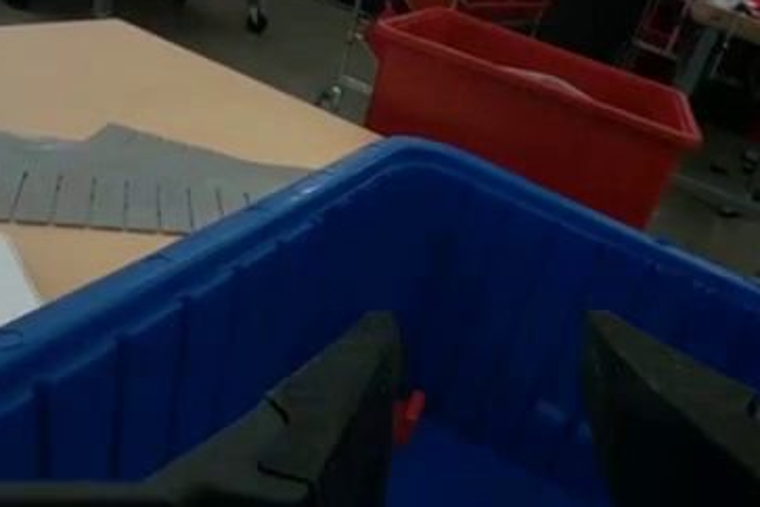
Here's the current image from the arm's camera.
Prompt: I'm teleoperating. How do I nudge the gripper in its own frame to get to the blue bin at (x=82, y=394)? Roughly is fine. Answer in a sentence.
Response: The move that takes the tool tip to the blue bin at (x=82, y=394), in its own frame, is 12cm left, 7cm down and 9cm forward.

